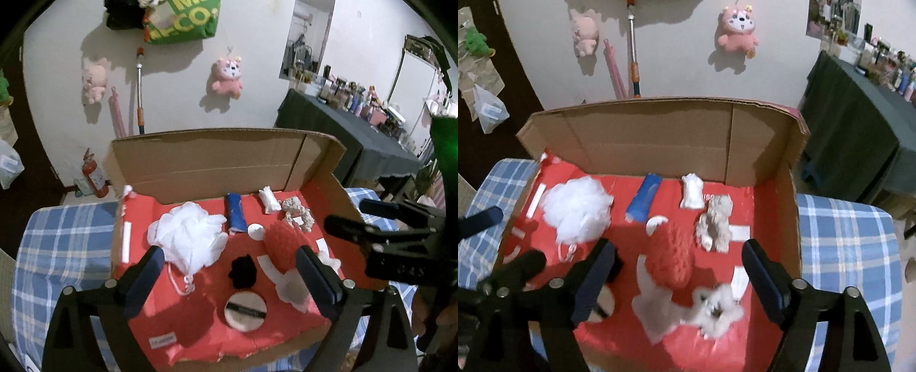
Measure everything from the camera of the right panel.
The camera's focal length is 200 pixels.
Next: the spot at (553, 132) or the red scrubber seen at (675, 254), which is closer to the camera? red scrubber seen at (675, 254)
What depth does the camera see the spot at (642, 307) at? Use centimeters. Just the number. 19.8
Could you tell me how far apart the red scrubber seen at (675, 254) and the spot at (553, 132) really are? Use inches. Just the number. 9.6
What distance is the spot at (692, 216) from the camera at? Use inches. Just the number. 10.7
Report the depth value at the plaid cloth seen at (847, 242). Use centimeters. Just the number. 22.6
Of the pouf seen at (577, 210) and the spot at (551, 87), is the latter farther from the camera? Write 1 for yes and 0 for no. 1
